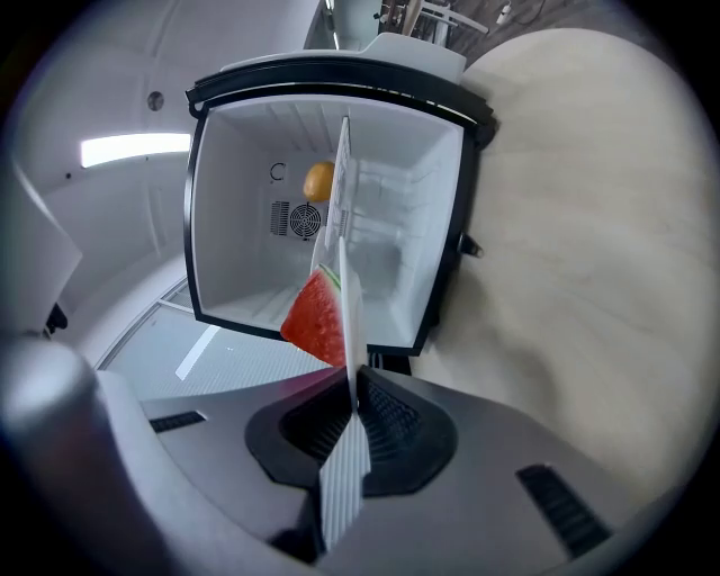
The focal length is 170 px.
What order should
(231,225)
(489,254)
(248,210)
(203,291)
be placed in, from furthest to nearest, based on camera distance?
1. (248,210)
2. (231,225)
3. (203,291)
4. (489,254)

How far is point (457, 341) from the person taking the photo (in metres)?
0.238

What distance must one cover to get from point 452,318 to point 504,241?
0.145 m

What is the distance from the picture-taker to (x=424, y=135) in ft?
0.712

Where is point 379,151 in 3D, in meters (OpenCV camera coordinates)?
(0.041, -0.295, 0.310)

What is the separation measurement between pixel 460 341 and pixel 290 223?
449mm

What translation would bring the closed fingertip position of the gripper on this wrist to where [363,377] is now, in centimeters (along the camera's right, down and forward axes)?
(0.9, 0.1, -1.1)

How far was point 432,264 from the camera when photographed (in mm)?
250

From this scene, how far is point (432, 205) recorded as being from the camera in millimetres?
262

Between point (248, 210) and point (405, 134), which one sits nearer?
point (405, 134)

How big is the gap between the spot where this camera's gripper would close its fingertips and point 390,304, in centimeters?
32.4

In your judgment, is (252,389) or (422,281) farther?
(422,281)

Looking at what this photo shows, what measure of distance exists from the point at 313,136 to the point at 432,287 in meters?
0.366

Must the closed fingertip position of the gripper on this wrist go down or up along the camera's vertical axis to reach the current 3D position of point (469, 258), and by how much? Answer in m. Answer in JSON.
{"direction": "up", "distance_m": 0.098}

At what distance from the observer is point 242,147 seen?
25.7 cm

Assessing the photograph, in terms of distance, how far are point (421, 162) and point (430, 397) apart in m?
0.414

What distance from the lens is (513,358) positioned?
0.441 ft

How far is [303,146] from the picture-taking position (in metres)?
0.314

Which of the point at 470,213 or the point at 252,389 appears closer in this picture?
the point at 252,389

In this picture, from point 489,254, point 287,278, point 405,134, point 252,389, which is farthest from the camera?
point 287,278

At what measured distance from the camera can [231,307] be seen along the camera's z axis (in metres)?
0.294

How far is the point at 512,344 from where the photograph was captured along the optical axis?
0.141m

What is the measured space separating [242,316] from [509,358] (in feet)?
1.331

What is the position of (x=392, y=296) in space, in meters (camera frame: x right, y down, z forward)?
(0.081, 0.024, 0.434)

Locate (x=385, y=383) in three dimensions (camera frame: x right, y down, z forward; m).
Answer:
(0.013, 0.051, 0.083)

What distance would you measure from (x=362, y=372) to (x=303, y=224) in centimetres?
40.1

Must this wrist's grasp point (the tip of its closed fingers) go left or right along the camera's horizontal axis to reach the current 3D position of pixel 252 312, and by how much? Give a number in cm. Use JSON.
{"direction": "left", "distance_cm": 20.4}
